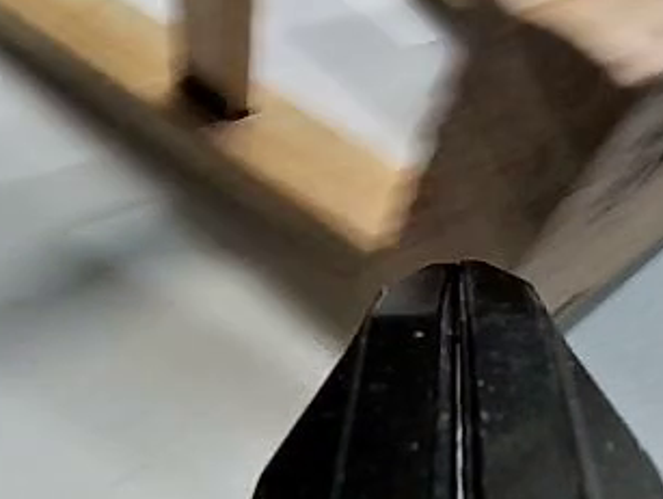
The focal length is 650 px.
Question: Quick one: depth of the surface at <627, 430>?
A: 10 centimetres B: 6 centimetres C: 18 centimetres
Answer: B

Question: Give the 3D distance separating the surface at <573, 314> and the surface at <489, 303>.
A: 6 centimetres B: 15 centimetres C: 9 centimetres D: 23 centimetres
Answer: B

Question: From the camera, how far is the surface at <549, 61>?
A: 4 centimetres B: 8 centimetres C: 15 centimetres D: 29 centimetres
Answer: B

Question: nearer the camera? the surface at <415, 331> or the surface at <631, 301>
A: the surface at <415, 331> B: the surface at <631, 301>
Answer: A

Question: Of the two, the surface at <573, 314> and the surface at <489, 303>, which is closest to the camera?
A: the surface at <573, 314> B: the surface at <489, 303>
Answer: B

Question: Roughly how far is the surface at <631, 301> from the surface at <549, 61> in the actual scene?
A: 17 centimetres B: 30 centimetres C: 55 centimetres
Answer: A

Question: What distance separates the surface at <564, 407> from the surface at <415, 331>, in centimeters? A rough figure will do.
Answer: 2 centimetres.

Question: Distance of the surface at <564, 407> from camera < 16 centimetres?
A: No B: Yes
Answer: B

